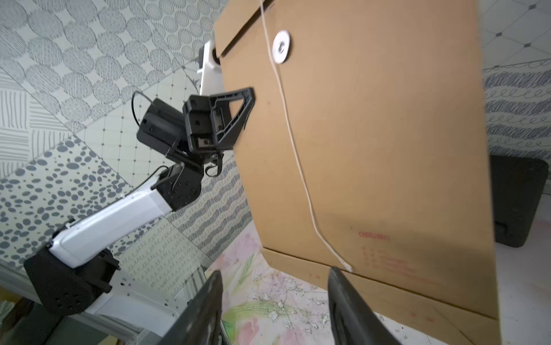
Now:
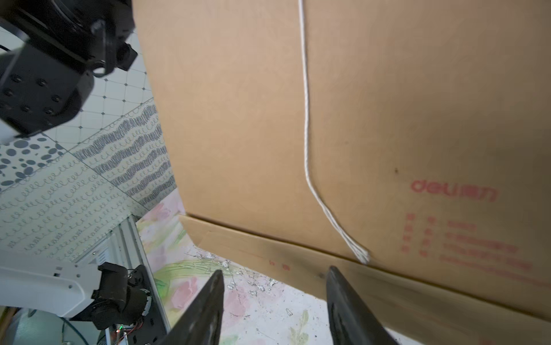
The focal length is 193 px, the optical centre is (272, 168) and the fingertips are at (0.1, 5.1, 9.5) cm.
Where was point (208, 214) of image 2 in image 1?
[274, 246]
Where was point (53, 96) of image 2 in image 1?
[191, 188]
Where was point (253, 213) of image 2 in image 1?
[295, 246]
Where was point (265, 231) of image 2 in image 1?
[302, 255]
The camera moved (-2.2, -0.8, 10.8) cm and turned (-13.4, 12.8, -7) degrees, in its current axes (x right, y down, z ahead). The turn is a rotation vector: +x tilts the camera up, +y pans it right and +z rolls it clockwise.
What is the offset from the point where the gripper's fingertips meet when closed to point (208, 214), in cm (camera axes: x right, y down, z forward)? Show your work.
Match in image 1: (274, 246)
Lens distortion: small, but non-square pixels can throw off triangulation
Estimated depth ≈ 14.7 cm
Right of the camera ≈ -4.9 cm
Down from the camera ≈ 3.2 cm
Offset = (right, down, depth) - fingertips = (-4.9, 3.2, 14.7) - (0.1, 5.1, 9.5) = (-5.0, -1.9, 5.2) cm
Between the fingers? no
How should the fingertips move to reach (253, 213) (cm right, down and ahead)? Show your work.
Match in image 1: (295, 246)
Lens distortion: small, but non-square pixels can throw off triangulation
Estimated depth ≈ 12.6 cm
Right of the camera ≈ -1.3 cm
Down from the camera ≈ 2.7 cm
Offset = (right, down, depth) - fingertips = (-1.3, 2.7, 12.6) - (0.1, 5.1, 9.5) = (-1.4, -2.4, 3.1) cm
Between the fingers? no
